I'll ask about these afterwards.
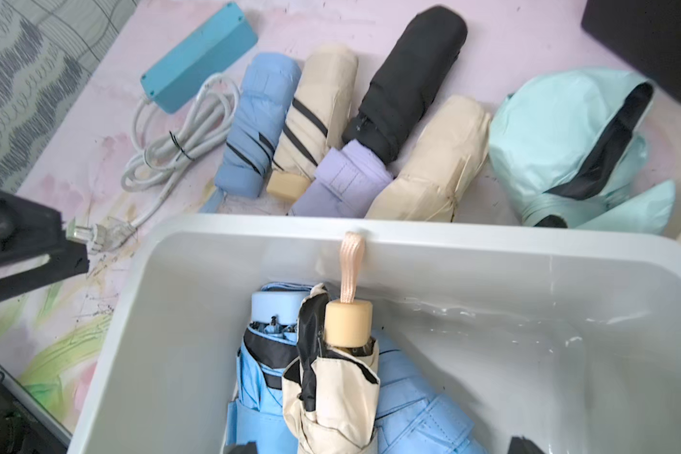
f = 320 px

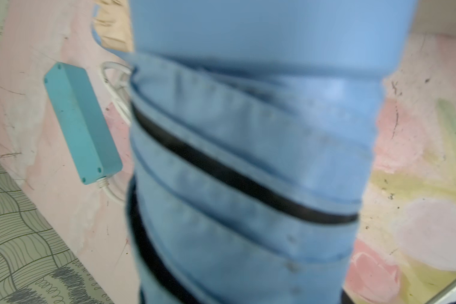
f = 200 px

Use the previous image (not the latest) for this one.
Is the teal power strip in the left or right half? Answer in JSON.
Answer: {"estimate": "left"}
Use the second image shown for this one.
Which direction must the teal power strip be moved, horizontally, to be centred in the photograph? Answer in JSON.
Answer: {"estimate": "right"}
